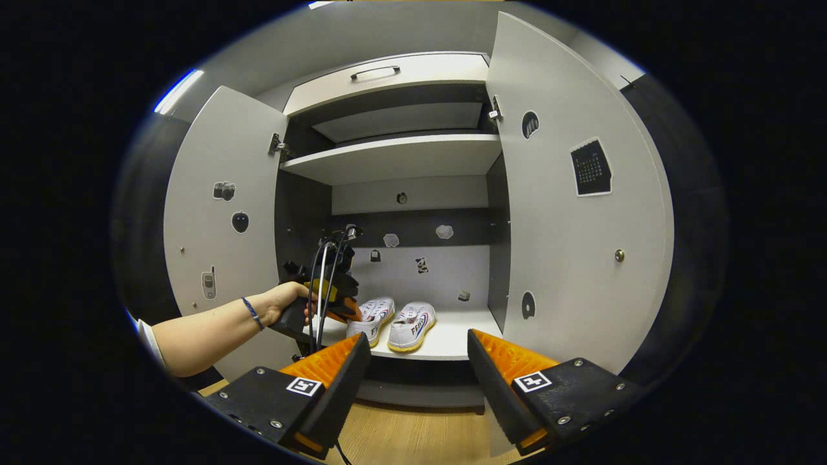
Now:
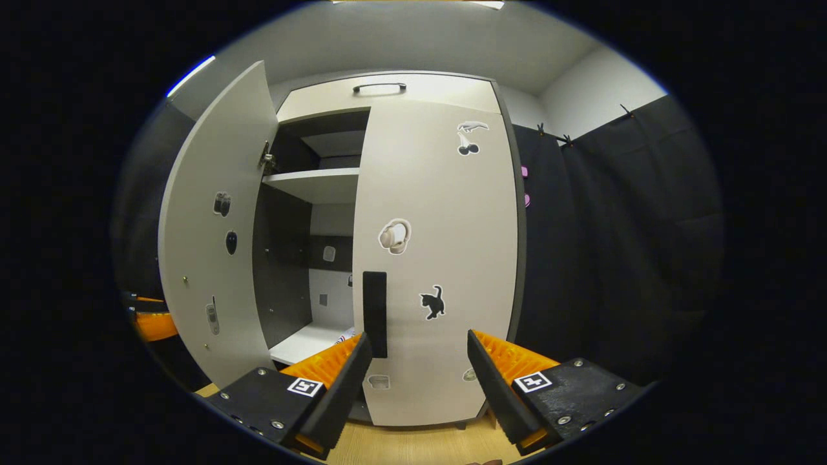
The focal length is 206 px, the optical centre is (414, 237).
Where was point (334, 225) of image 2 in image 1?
[353, 203]
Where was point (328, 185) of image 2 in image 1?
[341, 165]
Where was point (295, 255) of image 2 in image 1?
[318, 234]
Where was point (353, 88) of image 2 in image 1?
[350, 76]
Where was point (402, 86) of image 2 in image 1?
[395, 68]
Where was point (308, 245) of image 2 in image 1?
[331, 225]
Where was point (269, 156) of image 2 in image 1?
[282, 145]
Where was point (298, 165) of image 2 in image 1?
[312, 151]
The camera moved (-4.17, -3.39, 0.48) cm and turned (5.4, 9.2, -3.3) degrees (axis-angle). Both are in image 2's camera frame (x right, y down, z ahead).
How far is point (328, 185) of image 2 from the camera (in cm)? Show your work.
In image 1: (341, 165)
Lens distortion: too large to triangulate
Depth by eye ~ 43.2 cm
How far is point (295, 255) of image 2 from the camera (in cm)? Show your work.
In image 1: (318, 234)
Lens distortion: too large to triangulate
Depth by eye ~ 52.7 cm
